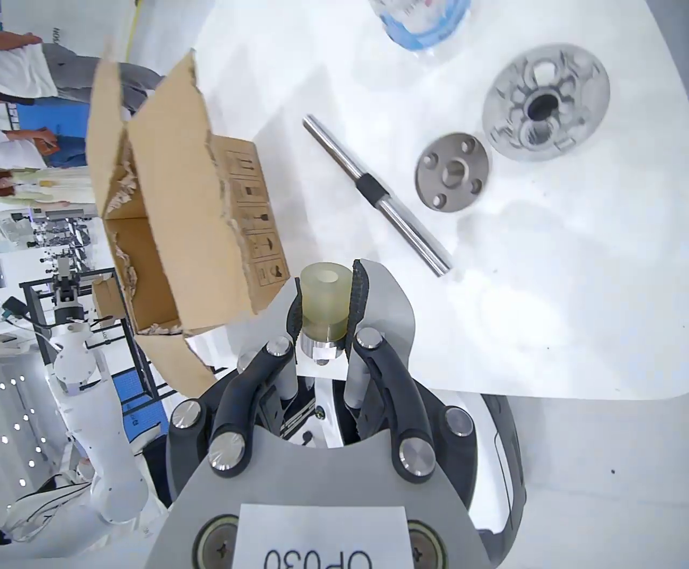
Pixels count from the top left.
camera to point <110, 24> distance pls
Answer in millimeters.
Roughly 2168mm.
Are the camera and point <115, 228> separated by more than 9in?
Yes
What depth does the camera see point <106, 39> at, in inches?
89.9in, roughly.
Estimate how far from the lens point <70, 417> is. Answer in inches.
20.2in or so.
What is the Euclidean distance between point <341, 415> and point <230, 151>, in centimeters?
83.1cm or so.
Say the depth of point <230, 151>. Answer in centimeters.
I'd say 37.1cm.
